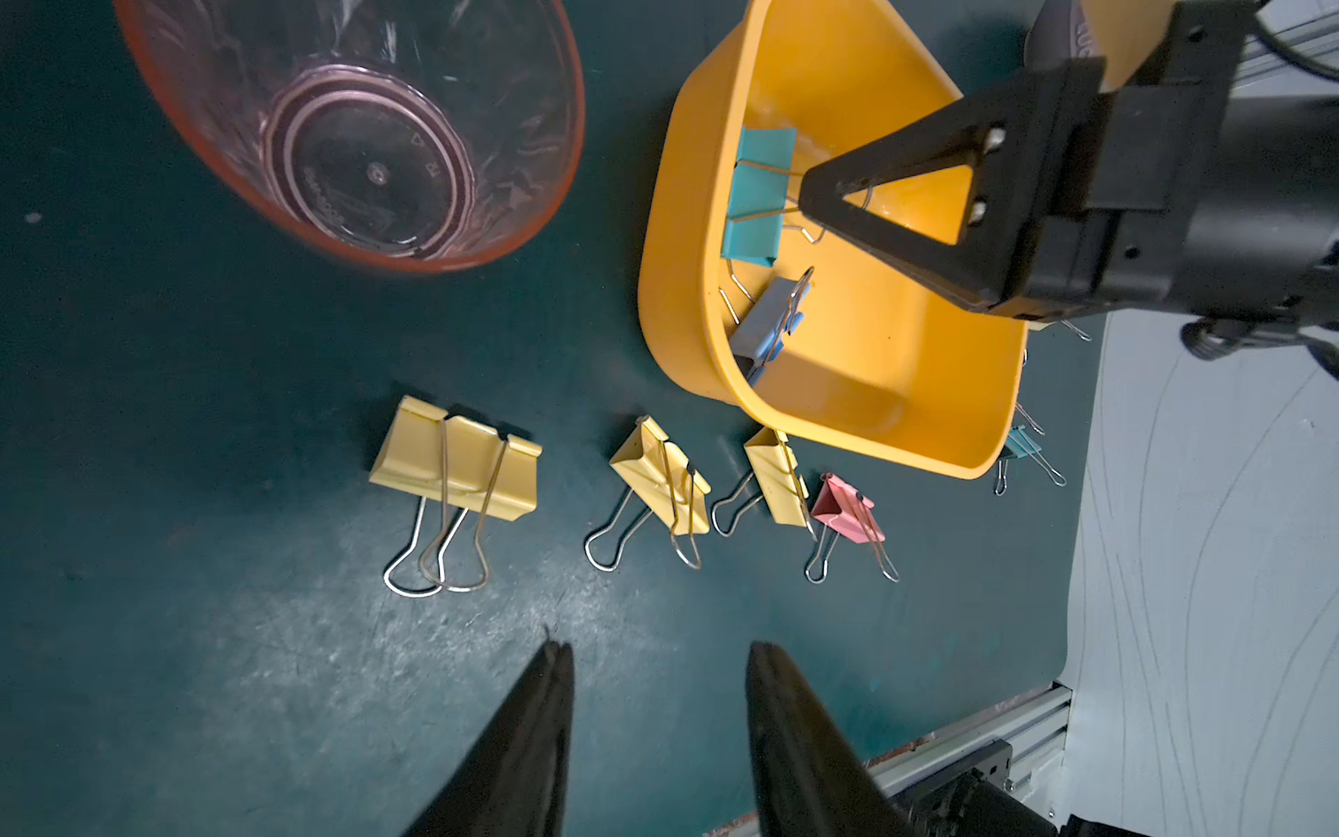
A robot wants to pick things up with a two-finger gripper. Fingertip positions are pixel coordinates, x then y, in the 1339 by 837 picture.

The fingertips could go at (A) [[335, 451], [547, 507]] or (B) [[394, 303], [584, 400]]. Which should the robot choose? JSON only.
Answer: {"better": "A", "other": "misses"}

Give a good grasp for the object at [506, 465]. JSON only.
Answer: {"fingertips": [[339, 429], [557, 490]]}

